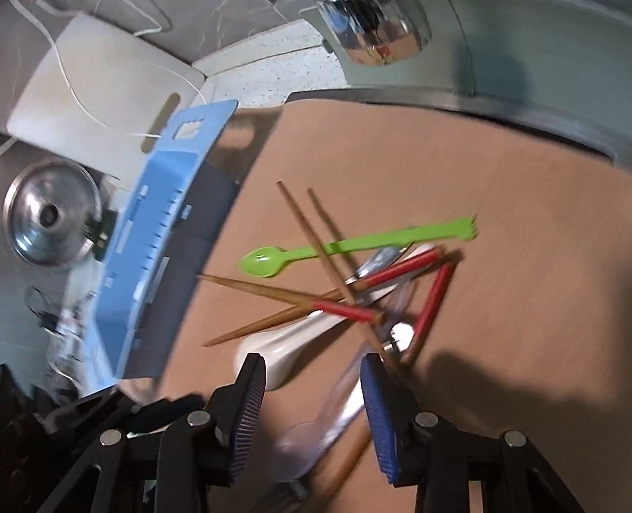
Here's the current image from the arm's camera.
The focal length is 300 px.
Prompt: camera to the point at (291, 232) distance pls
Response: 0.236 m, roughly.

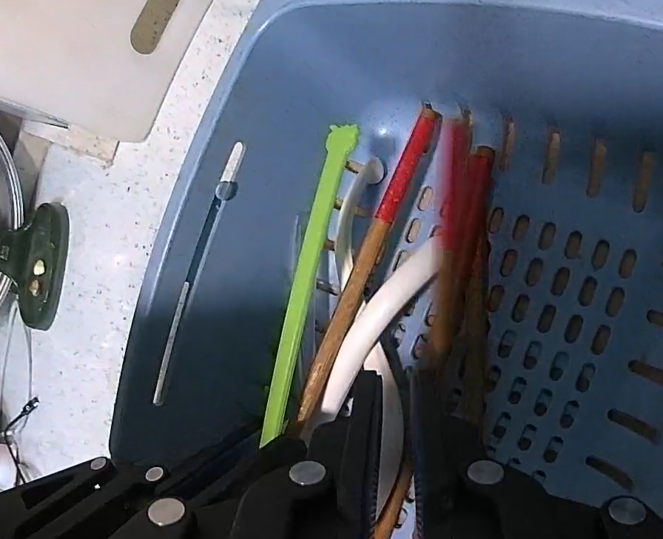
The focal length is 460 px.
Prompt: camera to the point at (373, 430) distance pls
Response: 0.095 m, roughly.

